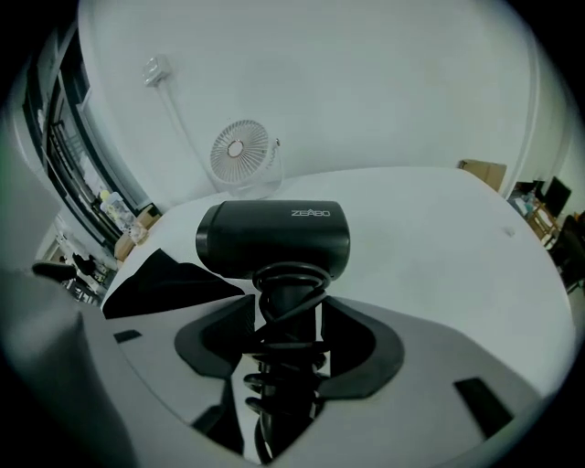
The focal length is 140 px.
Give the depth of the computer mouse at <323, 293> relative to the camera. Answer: I can't see the computer mouse here.
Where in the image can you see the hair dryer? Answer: <273, 237>
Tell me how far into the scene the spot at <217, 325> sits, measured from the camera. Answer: Roughly 6.1 centimetres.
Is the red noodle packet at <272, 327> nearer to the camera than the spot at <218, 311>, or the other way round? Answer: I'd need a view that shows the red noodle packet, and this one doesn't.
